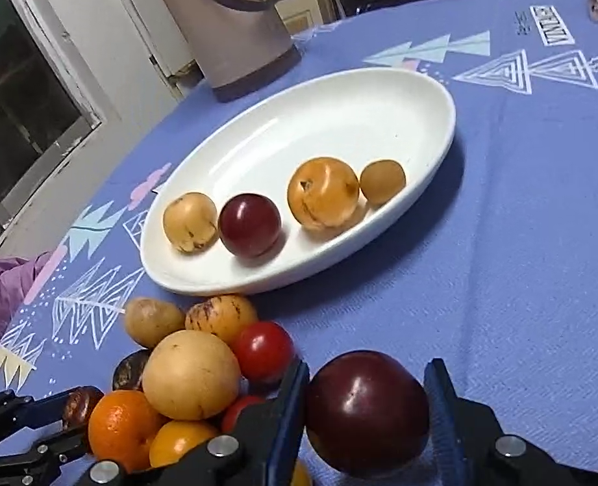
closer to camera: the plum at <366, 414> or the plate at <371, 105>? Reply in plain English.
That would be the plum.

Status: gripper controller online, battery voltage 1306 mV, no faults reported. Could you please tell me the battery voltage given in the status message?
The battery voltage is reported as 1306 mV.

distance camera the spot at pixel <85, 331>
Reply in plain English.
I'd estimate 32.5 cm.

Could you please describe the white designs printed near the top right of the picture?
They are triangles drawn with white lines, one inside another.

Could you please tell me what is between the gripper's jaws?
A dark red, round fruit

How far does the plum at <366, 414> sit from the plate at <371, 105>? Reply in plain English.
Best guess: 28.8 cm.

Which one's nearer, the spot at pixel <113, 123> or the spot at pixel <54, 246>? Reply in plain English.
The nearer one is the spot at pixel <54, 246>.

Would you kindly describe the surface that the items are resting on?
They are on a table covered with a blue patterned cloth.

